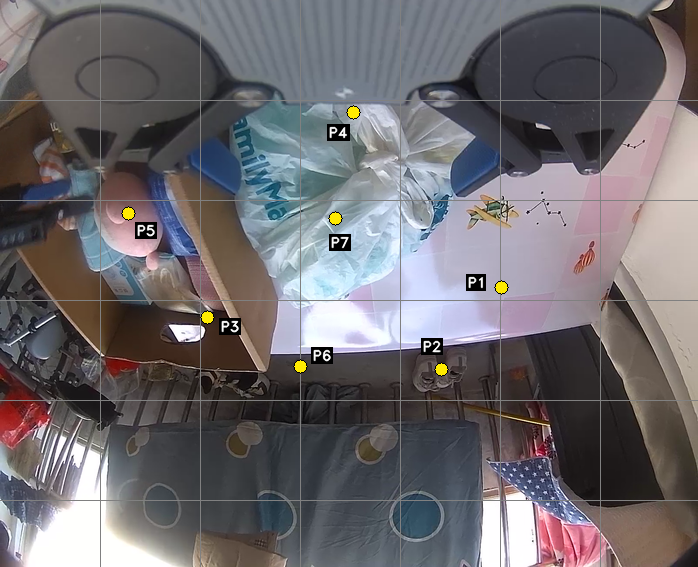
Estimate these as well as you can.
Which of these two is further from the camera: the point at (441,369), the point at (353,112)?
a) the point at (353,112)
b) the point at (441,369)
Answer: b
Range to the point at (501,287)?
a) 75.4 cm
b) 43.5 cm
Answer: b
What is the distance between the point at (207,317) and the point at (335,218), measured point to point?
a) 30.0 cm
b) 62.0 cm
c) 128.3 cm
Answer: a
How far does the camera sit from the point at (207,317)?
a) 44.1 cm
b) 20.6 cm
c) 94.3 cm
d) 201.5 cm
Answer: a
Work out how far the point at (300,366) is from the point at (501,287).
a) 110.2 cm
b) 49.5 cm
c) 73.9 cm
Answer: a
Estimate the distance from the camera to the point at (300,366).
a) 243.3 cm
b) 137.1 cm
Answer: b
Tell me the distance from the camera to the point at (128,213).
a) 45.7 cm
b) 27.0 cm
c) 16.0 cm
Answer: b
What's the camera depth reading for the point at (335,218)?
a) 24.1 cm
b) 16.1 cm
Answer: a
